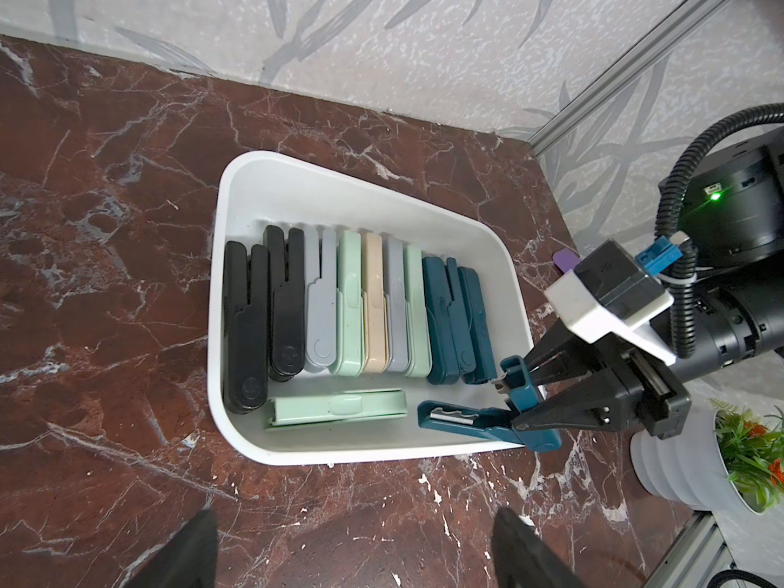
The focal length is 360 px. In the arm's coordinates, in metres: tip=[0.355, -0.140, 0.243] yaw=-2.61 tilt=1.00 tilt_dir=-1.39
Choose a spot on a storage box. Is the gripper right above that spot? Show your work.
Storage box: pixel (314, 191)
Spot straight below the gripper: (210, 513)
Gap right in the picture ≈ 0.045 m
Gap up in the picture ≈ 0.270 m
Picture right, in the arm's axes = (cos(yaw), sin(yaw)) = (cos(-2.61), sin(-2.61)) = (-0.862, -0.507)
Picture up, in the arm's axes = (-sin(yaw), cos(yaw)) = (0.507, -0.862)
Move = gap right * picture right + gap up * picture up = 0.045 * (-0.862, -0.507) + 0.270 * (0.507, -0.862) = (0.098, -0.256) m
Target = tip + move = (0.355, -0.140) + (0.098, -0.256) = (0.453, -0.396) m
Length of the move = sqrt(0.098^2 + (-0.256)^2) = 0.274 m
Lined up (within 0.02 m)? 0.274 >= 0.02, so no
